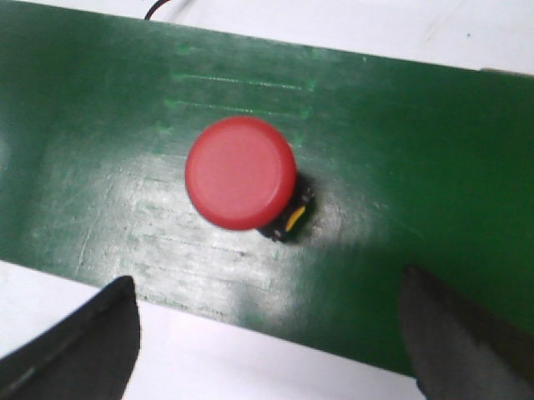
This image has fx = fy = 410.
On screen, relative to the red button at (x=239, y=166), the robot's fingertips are lower.
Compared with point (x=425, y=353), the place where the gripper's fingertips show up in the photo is higher.
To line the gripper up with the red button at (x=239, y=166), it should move 1.2 cm left and 3.0 cm up.
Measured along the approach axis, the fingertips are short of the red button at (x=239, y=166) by 3.6 cm.
